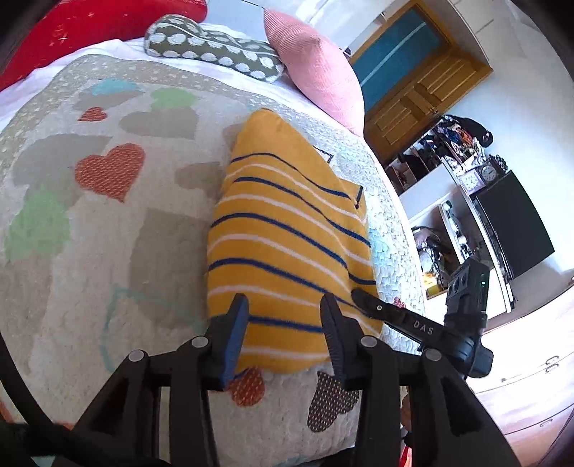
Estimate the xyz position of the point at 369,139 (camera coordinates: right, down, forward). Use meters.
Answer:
(1.133, -1.383, 2.599)

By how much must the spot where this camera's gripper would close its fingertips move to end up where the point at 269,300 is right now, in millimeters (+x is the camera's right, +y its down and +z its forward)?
(-12, 10, 32)

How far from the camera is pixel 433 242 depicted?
4.665ft

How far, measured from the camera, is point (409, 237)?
490mm

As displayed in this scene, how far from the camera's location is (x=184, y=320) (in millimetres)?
164

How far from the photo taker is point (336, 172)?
0.414 m

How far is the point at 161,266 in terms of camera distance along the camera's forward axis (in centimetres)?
17.3

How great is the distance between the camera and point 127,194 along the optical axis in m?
0.181

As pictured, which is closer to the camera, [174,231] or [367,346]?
[367,346]

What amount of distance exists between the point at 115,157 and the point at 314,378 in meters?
0.337

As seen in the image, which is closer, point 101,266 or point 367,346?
point 367,346

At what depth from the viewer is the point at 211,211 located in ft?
0.750

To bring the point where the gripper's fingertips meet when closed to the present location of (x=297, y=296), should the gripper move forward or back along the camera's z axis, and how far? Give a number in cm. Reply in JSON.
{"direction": "forward", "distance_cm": 4.5}

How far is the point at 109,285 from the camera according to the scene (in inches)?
5.42

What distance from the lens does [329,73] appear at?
40.4 cm

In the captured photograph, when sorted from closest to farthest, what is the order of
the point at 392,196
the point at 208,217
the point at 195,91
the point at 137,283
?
the point at 137,283 → the point at 208,217 → the point at 195,91 → the point at 392,196

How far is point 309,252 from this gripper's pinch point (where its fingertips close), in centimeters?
7.8

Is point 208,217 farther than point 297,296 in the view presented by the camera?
Yes

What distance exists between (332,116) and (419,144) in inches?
70.13

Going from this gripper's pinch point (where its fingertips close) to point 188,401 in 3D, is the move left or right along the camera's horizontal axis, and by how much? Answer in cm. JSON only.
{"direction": "left", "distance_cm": 2.8}

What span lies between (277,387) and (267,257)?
123 millimetres

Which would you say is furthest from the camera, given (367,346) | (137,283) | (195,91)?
(195,91)

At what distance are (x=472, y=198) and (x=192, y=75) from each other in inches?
80.65

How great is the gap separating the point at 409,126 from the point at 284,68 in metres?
2.274

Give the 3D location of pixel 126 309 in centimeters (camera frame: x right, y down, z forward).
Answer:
(-12.9, 5.5, 13.8)

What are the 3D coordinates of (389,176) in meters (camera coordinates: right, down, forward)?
(1.123, -0.701, 2.132)

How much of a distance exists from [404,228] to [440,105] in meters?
2.351
